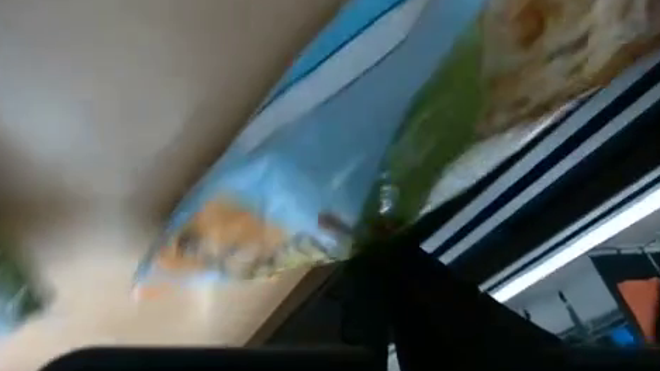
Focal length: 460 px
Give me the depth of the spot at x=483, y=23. 0.088 m
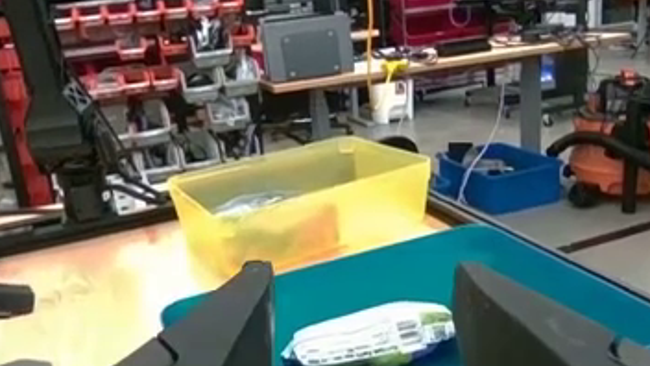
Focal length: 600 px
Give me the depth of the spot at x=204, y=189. 0.735 m
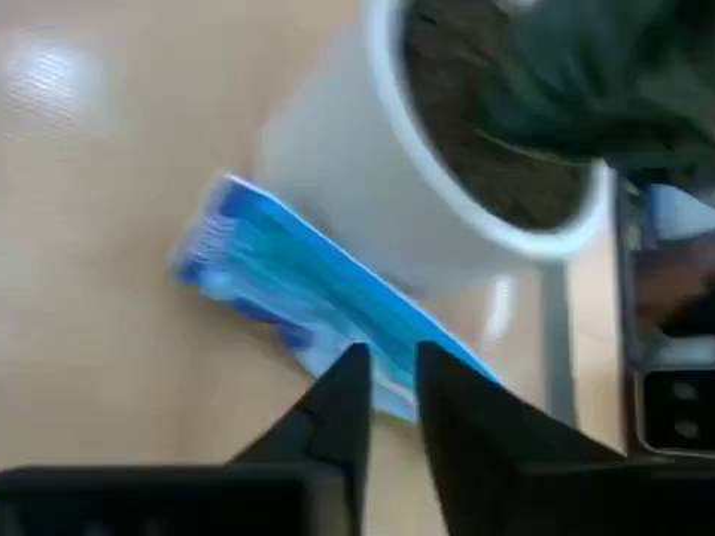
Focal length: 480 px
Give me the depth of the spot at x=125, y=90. 0.150 m
